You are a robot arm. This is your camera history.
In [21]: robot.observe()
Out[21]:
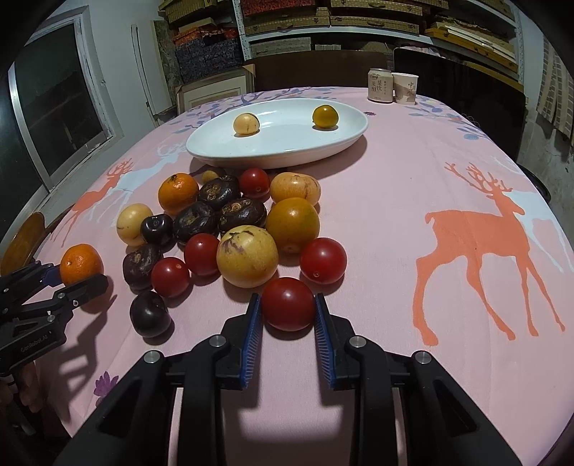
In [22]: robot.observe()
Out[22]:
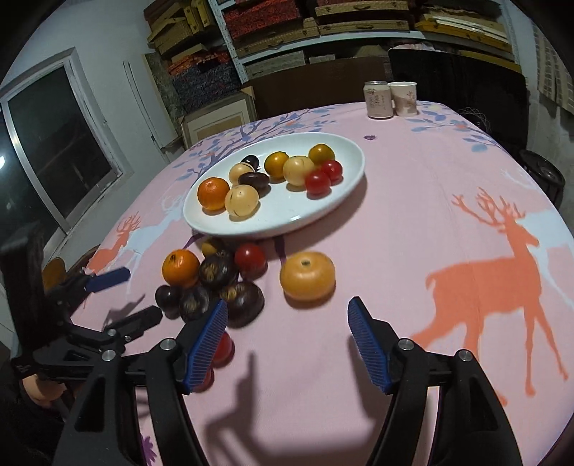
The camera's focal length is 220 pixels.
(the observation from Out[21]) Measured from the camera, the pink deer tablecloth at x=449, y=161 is 9 in away.
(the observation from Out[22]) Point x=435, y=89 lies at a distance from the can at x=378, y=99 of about 35 in.
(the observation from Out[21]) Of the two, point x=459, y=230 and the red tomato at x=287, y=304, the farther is point x=459, y=230.
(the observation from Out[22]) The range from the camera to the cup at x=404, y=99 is 15 in.
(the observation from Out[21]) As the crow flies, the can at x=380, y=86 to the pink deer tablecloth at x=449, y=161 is 13 in.
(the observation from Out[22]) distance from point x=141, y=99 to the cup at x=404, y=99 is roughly 65 in
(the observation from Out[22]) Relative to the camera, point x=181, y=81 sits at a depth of 49 in.
